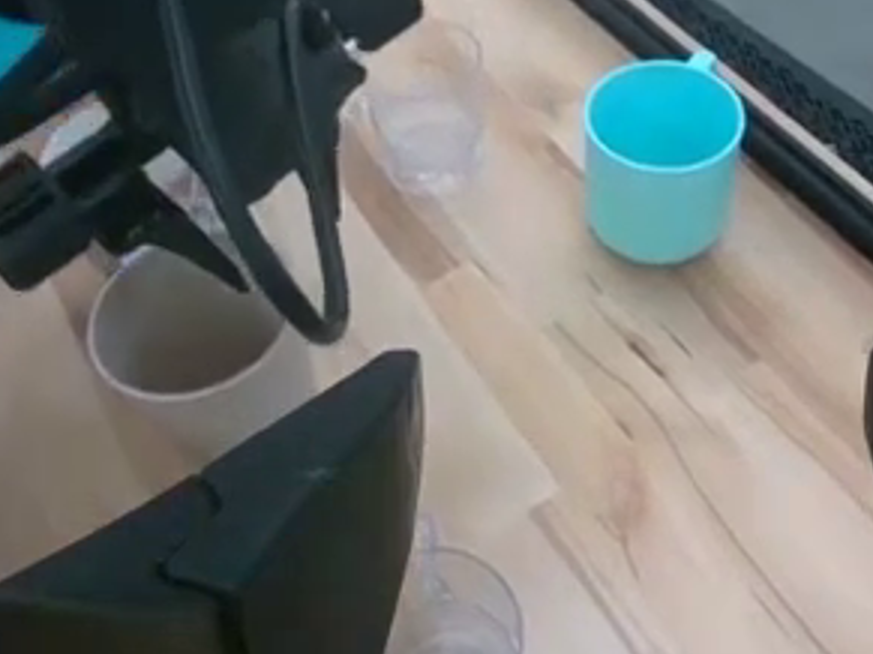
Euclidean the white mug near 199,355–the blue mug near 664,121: 27.8 centimeters
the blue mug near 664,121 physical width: 7.8 centimeters
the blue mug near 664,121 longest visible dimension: 11.2 centimeters
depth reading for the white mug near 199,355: 45.0 centimeters
